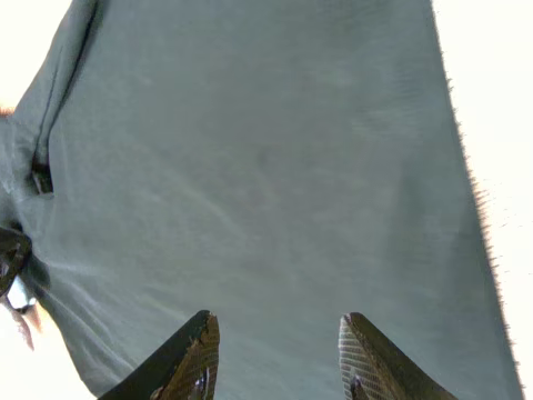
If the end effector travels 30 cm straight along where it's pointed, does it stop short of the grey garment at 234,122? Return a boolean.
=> False
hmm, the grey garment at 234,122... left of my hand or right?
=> left
